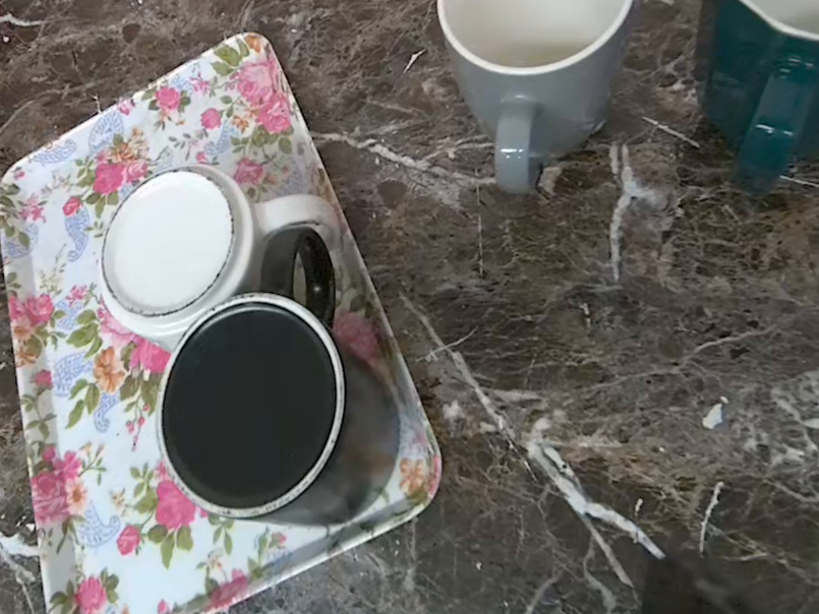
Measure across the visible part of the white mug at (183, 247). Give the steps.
Physical size: about 9.0 cm
Edge pixels: (100, 295), (271, 199)
Size in the image = sqrt((271 - 100)^2 + (295 - 199)^2) = 196 px
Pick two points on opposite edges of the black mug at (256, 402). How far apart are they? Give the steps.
Physical size: about 8.3 cm
Edge pixels: (159, 446), (355, 358)
Size in the image = sqrt((355 - 159)^2 + (446 - 358)^2) = 215 px
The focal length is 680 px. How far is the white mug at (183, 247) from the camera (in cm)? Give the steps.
Distance from the camera = focal length * physical size / size in the image = 680 * 9.0 / 196 = 31.2 cm
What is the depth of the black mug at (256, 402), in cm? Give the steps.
Distance from the camera = focal length * physical size / size in the image = 680 * 8.3 / 215 = 26.3 cm
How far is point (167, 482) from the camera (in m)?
0.36
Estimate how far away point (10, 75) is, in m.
0.54
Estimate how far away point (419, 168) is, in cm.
38.8
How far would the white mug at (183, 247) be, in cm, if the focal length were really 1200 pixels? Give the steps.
Distance from the camera = focal length * physical size / size in the image = 1200 * 9.0 / 196 = 55.1 cm
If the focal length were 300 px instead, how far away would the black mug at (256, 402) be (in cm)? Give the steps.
Distance from the camera = focal length * physical size / size in the image = 300 * 8.3 / 215 = 11.6 cm
